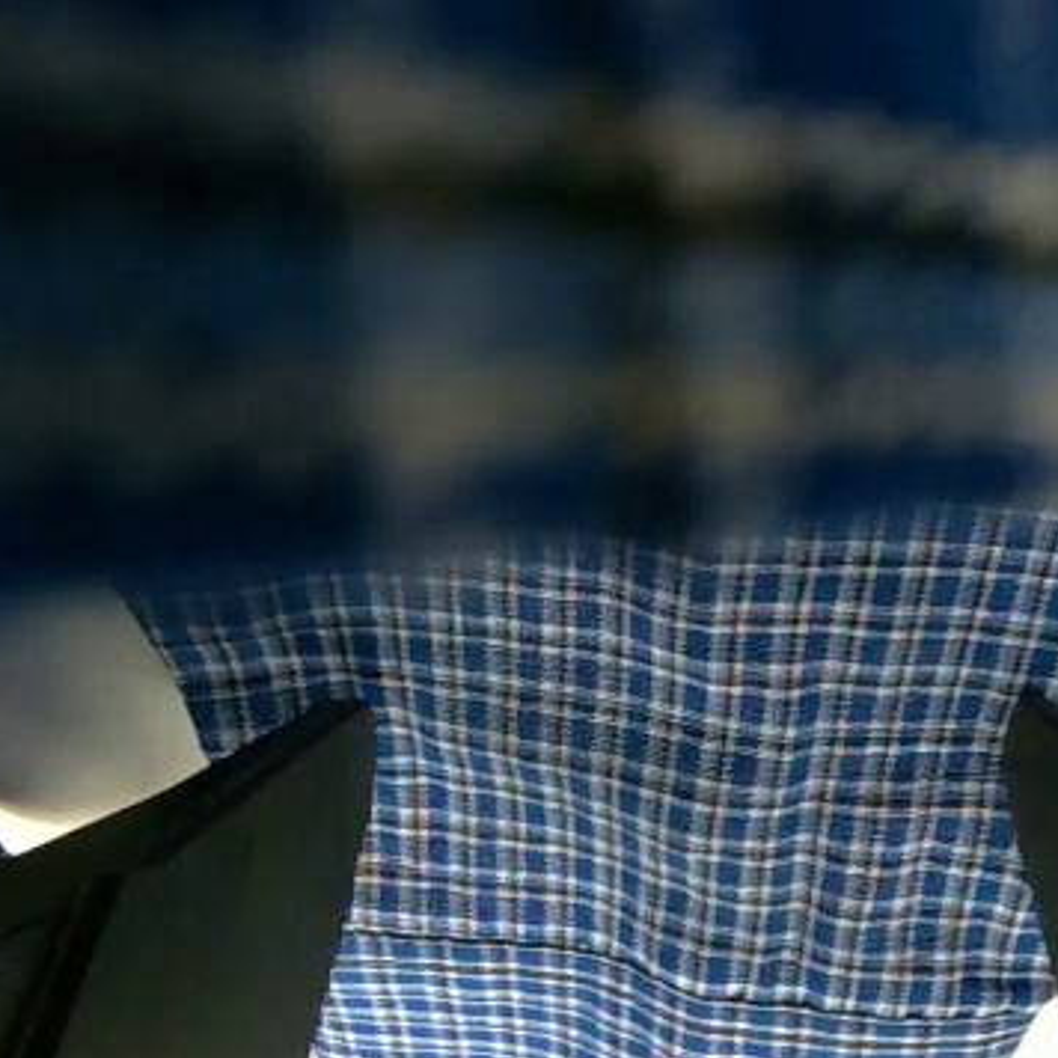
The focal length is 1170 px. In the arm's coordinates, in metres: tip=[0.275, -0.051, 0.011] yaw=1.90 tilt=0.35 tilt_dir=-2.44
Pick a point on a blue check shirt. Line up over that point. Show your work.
Blue check shirt: at (714, 747)
Spot straight below the gripper: (691, 699)
Gap right in the image ≈ 0.004 m
Gap up in the image ≈ -0.008 m
Image right, in the arm's axes = (cos(yaw), sin(yaw)) = (cos(1.90), sin(1.90)) = (-0.323, 0.946)
Image up, in the arm's axes = (-sin(yaw), cos(yaw)) = (-0.946, -0.323)
Move = gap right · image right + gap up · image up = 0.004 · (-0.323, 0.946) + (-0.008) · (-0.946, -0.323) = (0.006, 0.006) m
Goal = tip + move = (0.275, -0.051) + (0.006, 0.006) = (0.281, -0.045) m
Distance to move = √(0.006² + 0.006²) = 0.008 m
Lined up before the move (within 0.02 m)? 0.008 < 0.02, so yes
